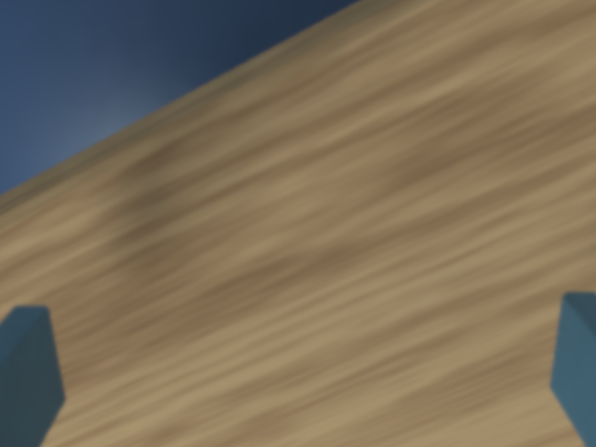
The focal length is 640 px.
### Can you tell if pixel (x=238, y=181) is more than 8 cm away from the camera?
yep

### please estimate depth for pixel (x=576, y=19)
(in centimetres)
It's roughly 10.1 cm from the lens.

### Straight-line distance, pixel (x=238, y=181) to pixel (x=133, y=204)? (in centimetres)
They're about 1.9 cm apart.

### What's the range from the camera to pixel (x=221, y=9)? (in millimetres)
About 831 mm from the camera.

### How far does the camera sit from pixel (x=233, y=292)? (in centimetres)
Around 12.1 cm.

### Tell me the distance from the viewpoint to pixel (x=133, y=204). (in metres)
About 0.114 m.

